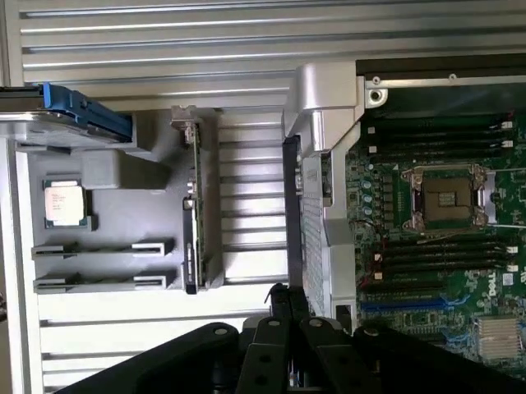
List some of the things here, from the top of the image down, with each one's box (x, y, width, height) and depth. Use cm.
- gray plastic tray: [29, 111, 163, 167]; 36.7 cm
- green motherboard: [346, 113, 180, 266]; 35.7 cm
- CPU processor chip: [402, 164, 93, 69]; 35.7 cm
- CPU processor chip: [44, 180, 45, 48]; 35.3 cm

